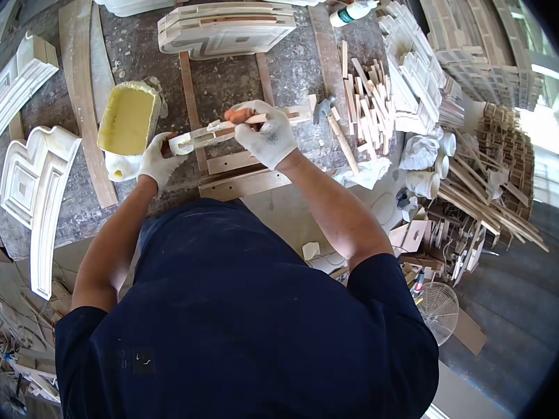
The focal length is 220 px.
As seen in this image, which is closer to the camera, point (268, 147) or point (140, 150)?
point (268, 147)

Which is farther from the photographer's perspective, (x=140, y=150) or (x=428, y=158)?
(x=428, y=158)

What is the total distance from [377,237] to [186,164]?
1.719 ft

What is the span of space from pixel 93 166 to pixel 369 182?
1442 mm

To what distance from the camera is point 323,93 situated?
2.247ft

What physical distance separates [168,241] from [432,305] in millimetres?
2145

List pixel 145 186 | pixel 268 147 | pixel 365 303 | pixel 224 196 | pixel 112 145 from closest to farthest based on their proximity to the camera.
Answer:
pixel 365 303 < pixel 268 147 < pixel 145 186 < pixel 112 145 < pixel 224 196

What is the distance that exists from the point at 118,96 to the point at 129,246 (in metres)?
0.363

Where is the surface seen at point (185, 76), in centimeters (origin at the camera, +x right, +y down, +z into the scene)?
(-25.3, -36.8, 47.0)

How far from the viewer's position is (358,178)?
137.7 cm

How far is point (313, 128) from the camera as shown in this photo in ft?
2.324

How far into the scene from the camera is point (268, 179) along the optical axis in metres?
0.655

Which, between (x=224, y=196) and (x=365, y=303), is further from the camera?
(x=224, y=196)

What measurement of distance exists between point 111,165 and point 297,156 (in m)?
0.445

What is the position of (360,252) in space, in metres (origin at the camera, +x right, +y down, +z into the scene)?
(0.143, 0.075, 0.353)

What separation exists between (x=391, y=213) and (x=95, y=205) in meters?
2.641

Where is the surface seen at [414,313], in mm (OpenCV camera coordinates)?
(175, 131, 212)

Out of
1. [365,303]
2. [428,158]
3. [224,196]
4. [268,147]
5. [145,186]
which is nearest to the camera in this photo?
[365,303]

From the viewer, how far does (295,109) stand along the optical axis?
0.452 m

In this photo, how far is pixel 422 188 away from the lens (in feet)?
6.609

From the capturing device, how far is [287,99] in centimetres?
63.9

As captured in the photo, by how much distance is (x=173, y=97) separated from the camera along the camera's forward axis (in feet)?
1.596

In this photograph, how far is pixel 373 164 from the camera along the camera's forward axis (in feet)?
4.319
